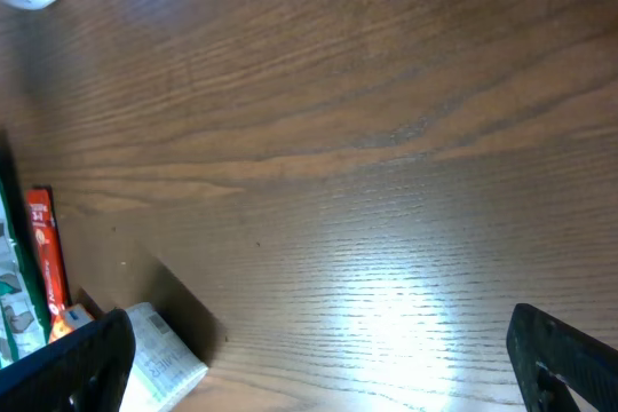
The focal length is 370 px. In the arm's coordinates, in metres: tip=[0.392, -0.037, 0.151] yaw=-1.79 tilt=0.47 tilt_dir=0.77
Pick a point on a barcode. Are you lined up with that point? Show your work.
Barcode: pixel (155, 319)
Going straight down, the gripper lands at: (412, 219)
Gap right in the image ~ -0.213 m
Gap up in the image ~ -0.108 m
Image right, in the arm's axes = (cos(yaw), sin(yaw)) = (cos(-1.79), sin(-1.79)) = (-0.217, -0.976)
Image up, in the arm's axes = (-sin(yaw), cos(yaw)) = (0.976, -0.217)
Move = gap right * image right + gap up * image up = -0.213 * (-0.217, -0.976) + (-0.108) * (0.976, -0.217) = (-0.059, 0.231) m
New position = tip + move = (0.392, -0.037) + (-0.059, 0.231) = (0.333, 0.194) m
Distance to move = sqrt((-0.059)**2 + 0.231**2) = 0.238 m
Lined up (within 0.02 m)? 0.238 >= 0.02, so no
